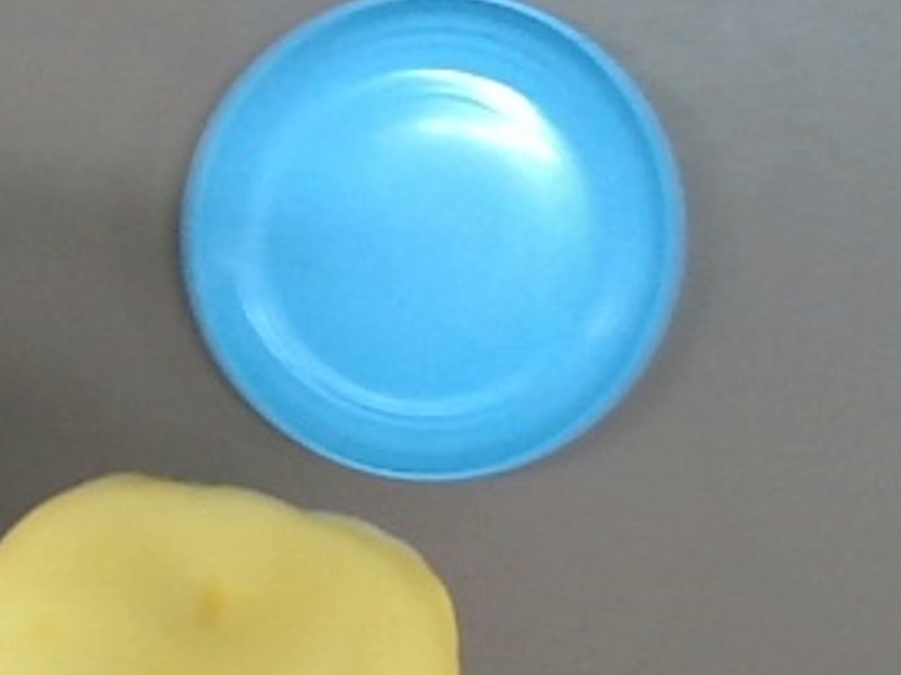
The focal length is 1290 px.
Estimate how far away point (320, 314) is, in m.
0.543
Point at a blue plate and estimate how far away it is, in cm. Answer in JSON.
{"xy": [433, 191], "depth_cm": 52.7}
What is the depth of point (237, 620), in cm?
13.3
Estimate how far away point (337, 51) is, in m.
0.511
